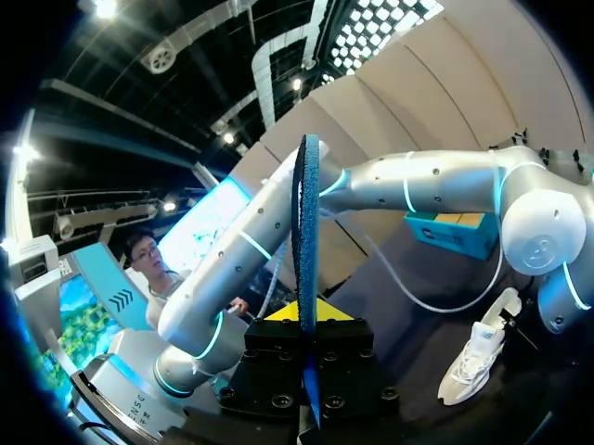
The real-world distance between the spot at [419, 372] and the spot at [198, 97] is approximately 553 centimeters.
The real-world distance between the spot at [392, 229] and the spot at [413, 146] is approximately 107 centimeters.
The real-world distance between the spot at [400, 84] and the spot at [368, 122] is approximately 74 centimeters.
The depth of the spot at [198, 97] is 337 centimeters.
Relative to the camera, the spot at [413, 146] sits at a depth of 198 centimeters.
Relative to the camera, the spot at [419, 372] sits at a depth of 35 centimeters.
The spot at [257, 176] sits 190 centimeters from the camera.
